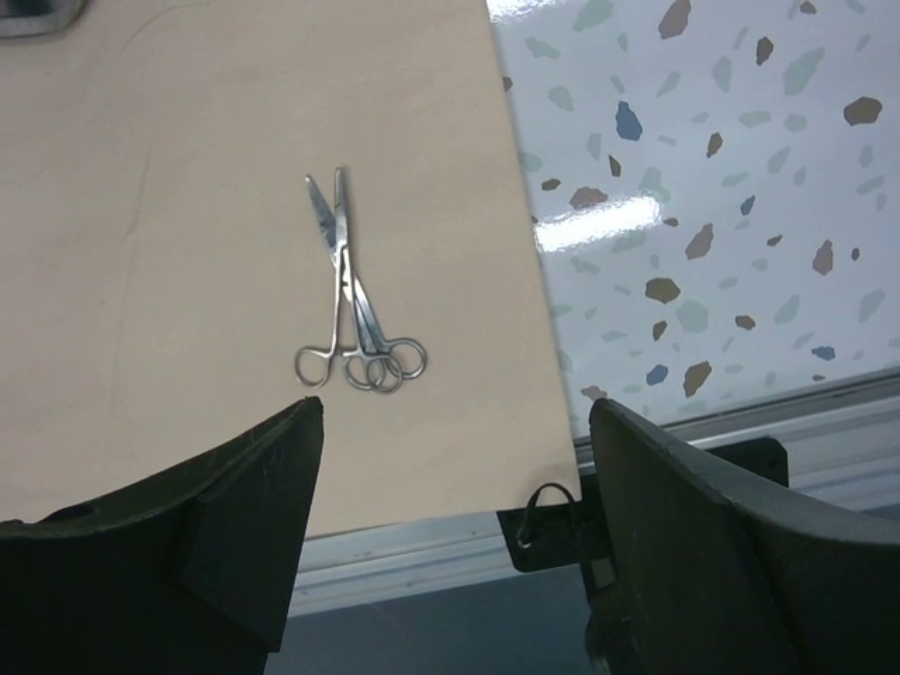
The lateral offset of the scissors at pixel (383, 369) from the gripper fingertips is 4.9 cm left.
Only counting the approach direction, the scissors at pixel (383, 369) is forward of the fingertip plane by 13.4 cm.
